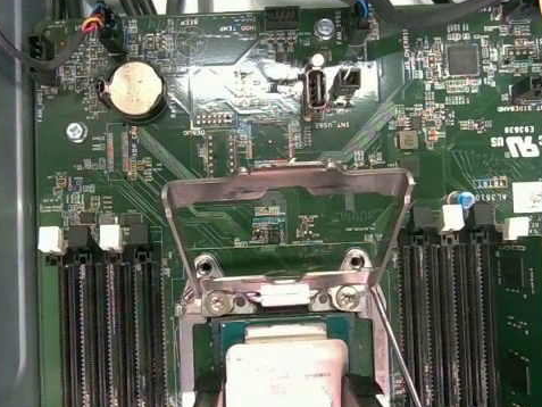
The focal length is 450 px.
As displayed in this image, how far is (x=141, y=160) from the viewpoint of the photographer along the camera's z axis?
169 mm

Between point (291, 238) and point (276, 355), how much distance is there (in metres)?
0.042

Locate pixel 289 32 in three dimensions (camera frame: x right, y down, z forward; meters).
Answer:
(0.007, -0.065, 0.174)

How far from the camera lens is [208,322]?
16.3 centimetres

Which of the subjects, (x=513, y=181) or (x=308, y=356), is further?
(x=513, y=181)

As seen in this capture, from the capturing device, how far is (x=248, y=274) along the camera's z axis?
0.167m

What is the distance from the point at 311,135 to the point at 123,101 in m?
0.071

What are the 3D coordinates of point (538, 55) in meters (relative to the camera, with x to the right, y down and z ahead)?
(0.102, -0.057, 0.175)

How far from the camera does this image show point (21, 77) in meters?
0.164

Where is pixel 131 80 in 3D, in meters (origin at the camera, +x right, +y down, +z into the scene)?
(-0.051, -0.045, 0.165)

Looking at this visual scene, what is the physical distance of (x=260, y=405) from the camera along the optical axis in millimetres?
150

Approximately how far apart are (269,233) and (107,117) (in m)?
0.075

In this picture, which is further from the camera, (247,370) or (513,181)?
(513,181)

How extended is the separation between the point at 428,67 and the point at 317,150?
0.175 feet

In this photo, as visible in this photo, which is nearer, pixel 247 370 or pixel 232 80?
pixel 247 370

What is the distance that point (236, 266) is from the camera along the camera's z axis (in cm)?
16.7

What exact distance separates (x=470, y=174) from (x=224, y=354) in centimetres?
11.2

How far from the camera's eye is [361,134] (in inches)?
6.75

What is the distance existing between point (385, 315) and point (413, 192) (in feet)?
0.153

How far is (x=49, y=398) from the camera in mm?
160

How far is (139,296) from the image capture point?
163 millimetres
